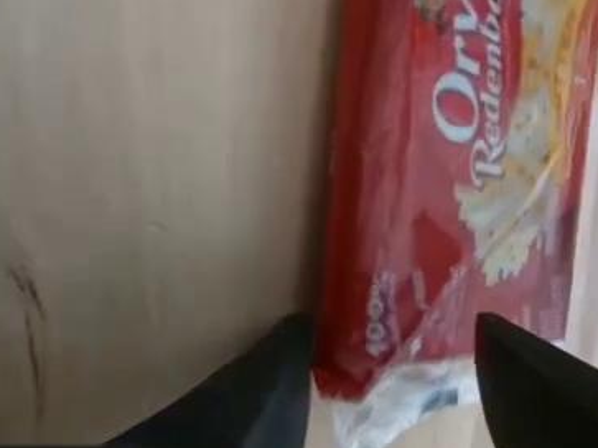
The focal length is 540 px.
Q1. Operator question: is the popcorn bag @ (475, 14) on the right of the gripper? (Y/N)
A1. Y.

Q2. If we only count the gripper's forward direction, how far is the popcorn bag from the fingertips?
A2. 2.2 cm.

Q3. wrist cam: the popcorn bag above or below the jaws' center line, how far
A3. 6.1 cm up.

